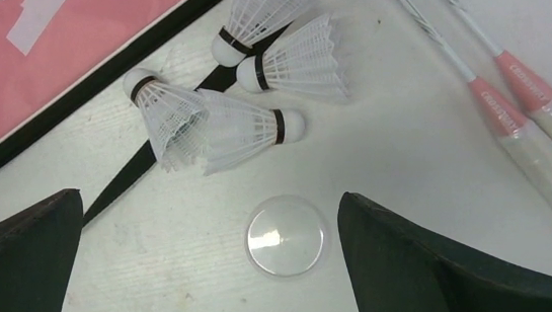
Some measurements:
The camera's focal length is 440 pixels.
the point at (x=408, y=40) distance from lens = 0.337 meters
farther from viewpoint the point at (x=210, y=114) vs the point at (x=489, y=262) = The point at (x=210, y=114)
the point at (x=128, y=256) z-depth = 0.349 meters
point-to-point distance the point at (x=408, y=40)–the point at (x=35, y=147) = 0.304 meters
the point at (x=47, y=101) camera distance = 0.321 meters
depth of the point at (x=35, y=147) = 0.338 meters
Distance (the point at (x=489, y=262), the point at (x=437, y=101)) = 0.268 meters
